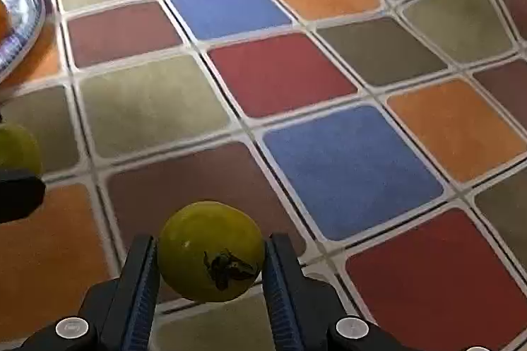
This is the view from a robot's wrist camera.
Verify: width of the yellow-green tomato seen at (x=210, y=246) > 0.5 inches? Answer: Yes
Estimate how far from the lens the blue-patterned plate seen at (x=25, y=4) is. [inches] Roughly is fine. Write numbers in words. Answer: Eleven inches
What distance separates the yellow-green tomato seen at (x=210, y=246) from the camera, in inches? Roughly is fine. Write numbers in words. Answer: Four inches
